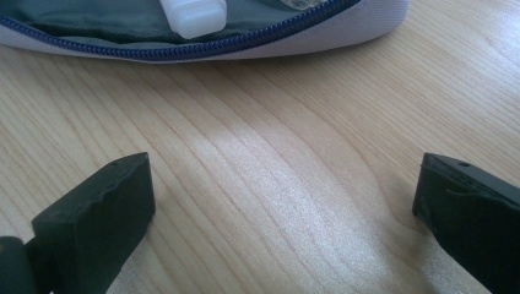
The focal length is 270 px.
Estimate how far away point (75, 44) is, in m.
0.104
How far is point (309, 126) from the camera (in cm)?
11.1
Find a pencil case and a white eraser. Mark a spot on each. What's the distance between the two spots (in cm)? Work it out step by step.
Pencil case: at (99, 28), depth ≈ 12.3 cm
White eraser: at (195, 16), depth ≈ 10.5 cm
Difference across the image ≈ 4.9 cm
Depth difference = 12.3 − 10.5 = 1.8 cm
Straight-line distance = √(difference across the image² + depth difference²) = √(4.9² + 1.8²) = 5.2 cm
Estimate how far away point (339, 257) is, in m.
0.089
